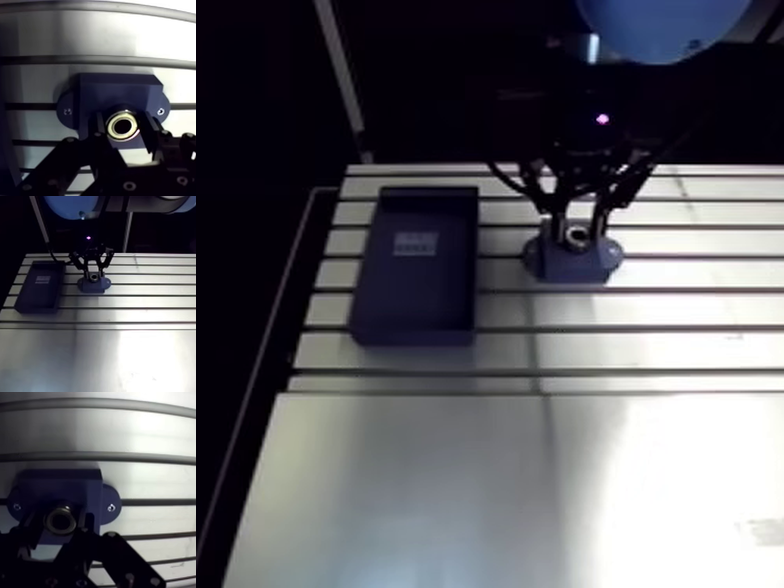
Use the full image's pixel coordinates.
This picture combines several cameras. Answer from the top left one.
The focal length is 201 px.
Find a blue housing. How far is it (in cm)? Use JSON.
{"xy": [118, 88], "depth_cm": 16.9}
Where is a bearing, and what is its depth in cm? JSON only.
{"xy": [122, 127], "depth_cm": 17.9}
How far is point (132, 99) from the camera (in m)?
0.175
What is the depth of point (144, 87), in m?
0.170
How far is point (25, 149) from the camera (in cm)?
23.0
